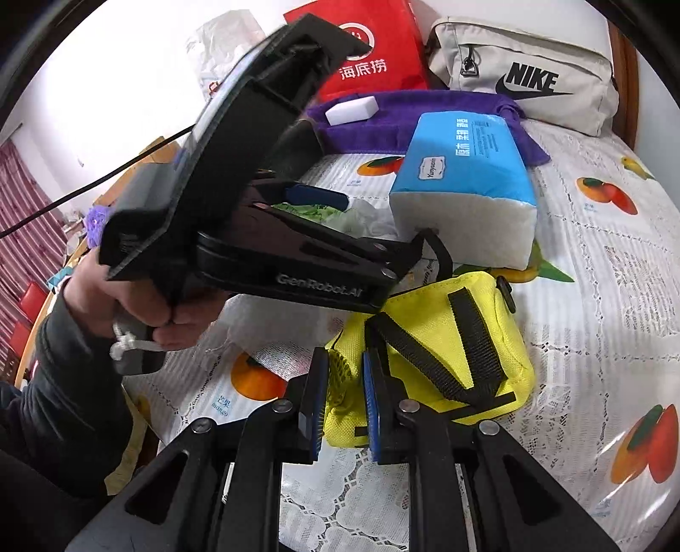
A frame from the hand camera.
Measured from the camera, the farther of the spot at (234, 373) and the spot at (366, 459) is the spot at (234, 373).
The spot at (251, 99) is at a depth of six centimetres.
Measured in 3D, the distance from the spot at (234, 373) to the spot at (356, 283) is eleven centimetres.
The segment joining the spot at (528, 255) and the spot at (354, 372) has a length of thirteen centimetres.
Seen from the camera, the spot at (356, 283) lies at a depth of eleven centimetres.
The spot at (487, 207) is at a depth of twelve centimetres.
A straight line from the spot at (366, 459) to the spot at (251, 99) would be fifteen centimetres long.
